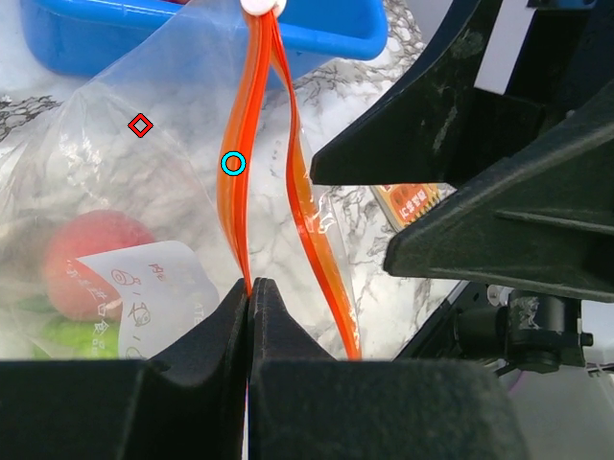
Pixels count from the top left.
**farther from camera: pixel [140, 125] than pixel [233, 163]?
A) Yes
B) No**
A

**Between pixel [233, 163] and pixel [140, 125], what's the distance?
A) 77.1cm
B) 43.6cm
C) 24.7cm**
C

